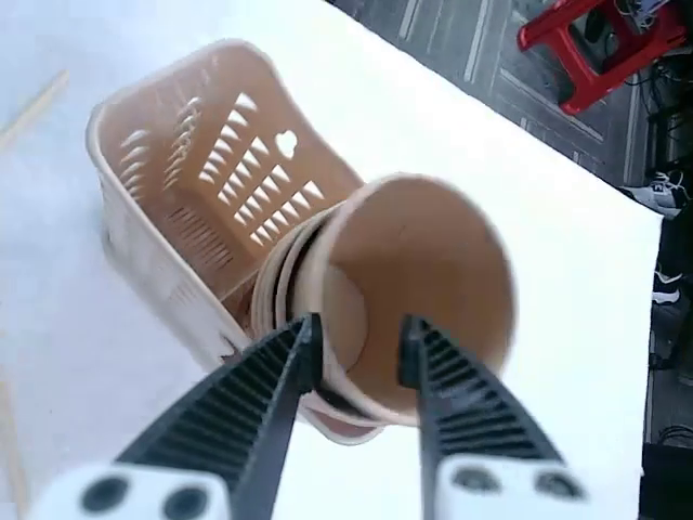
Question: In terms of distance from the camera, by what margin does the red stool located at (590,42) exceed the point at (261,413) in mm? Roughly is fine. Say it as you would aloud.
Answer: One thousand six hundred sixty millimetres.

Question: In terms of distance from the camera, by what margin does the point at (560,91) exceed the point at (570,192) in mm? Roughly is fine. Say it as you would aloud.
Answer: One thousand two hundred eight millimetres.

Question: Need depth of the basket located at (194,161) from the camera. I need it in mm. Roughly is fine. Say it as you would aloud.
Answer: Two hundred eighty millimetres.

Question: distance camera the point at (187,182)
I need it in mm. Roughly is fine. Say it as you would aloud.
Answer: Three hundred eight millimetres.

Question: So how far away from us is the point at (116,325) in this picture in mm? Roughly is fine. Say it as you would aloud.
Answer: Two hundred eighty-nine millimetres.

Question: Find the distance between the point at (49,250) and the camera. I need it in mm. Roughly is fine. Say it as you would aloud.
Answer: Two hundred eighty-one millimetres.

